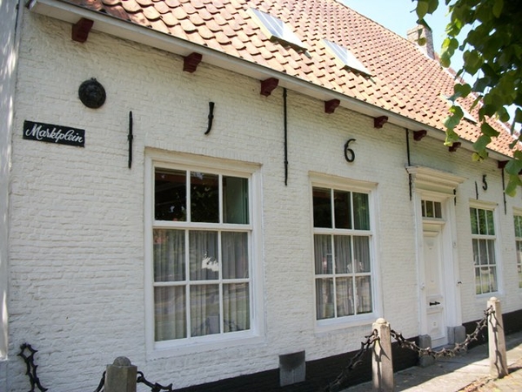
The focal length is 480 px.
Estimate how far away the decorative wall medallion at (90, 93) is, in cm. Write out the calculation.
Edge pixels: (92, 77), (92, 109)
Actual span ~ 28.3 cm
Span in pixels = 109 - 77 = 32 px
Depth = focal length * actual span / span in pixels = 480 * 28.3 / 32 = 424.5 cm
